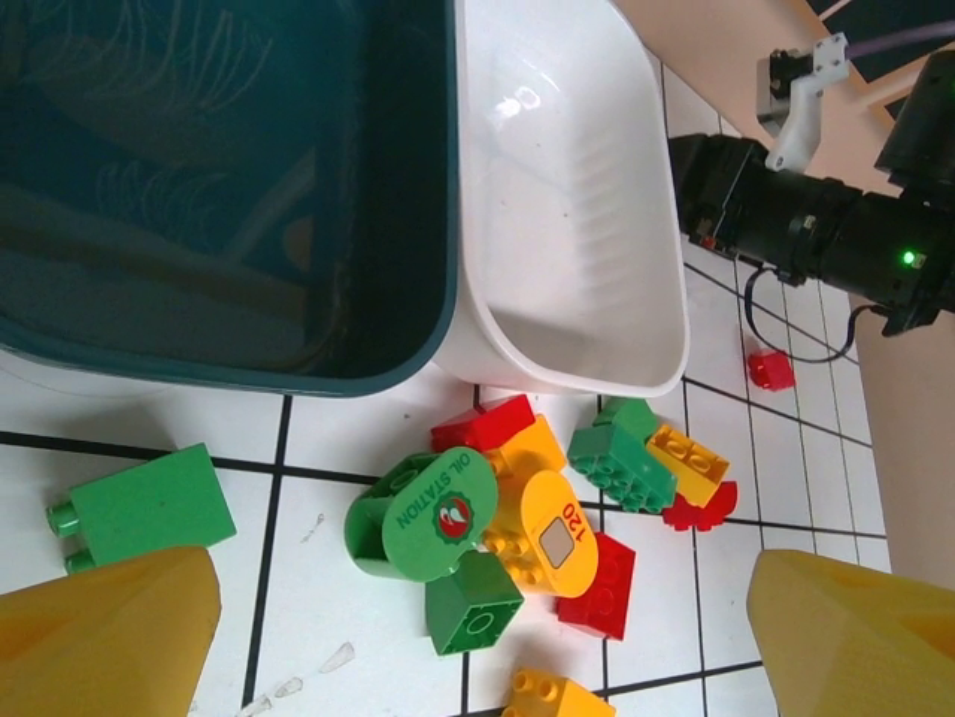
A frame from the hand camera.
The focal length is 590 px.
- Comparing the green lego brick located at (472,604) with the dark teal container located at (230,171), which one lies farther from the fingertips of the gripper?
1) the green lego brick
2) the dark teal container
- 2) the dark teal container
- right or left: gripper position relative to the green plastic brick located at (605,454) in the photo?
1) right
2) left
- 2) left
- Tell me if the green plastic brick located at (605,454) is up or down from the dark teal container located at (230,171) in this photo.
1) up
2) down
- 2) down
